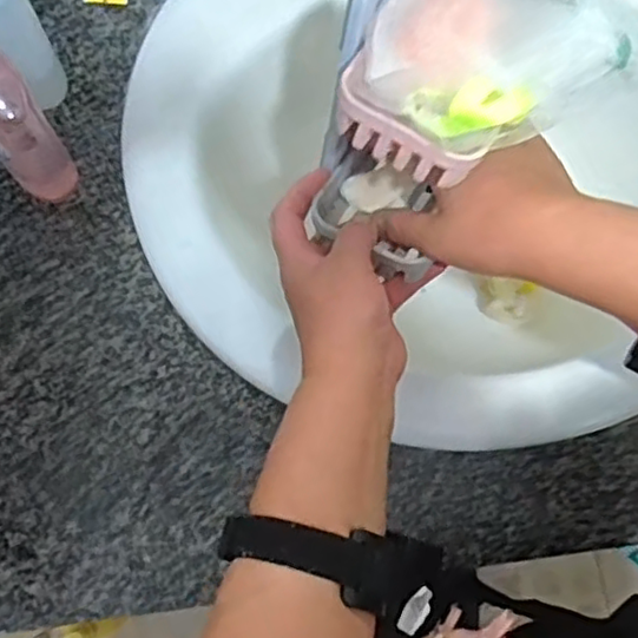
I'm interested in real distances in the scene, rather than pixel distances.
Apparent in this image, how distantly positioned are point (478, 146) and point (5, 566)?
15.46 inches

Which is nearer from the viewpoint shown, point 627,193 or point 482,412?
point 482,412

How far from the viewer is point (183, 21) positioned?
0.568 m

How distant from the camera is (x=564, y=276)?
38.0cm

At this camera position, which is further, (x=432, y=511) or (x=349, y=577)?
(x=432, y=511)

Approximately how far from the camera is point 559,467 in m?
0.519

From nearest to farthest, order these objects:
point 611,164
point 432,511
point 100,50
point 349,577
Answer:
point 349,577 < point 432,511 < point 100,50 < point 611,164

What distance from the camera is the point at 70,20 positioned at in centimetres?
57.2

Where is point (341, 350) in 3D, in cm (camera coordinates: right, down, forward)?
(1.1, 1.6, 38.1)

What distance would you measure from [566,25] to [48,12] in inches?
15.61

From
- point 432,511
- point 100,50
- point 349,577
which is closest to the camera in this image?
point 349,577

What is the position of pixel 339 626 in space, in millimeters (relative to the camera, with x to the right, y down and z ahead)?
(9, 137, 331)

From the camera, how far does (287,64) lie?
1.922ft

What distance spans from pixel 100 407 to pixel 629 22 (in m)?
0.474

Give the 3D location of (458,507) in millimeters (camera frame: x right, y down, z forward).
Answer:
(93, 127, 507)

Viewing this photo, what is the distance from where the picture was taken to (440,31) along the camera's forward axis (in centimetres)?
38.2

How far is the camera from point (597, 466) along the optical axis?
52.1 cm

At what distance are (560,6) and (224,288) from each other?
33.8 centimetres

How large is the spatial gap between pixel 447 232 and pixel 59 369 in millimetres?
280

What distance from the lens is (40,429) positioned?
501 millimetres

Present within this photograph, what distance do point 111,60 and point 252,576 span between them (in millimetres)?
410

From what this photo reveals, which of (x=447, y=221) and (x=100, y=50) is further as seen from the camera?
(x=100, y=50)

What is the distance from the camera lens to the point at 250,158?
59.2cm
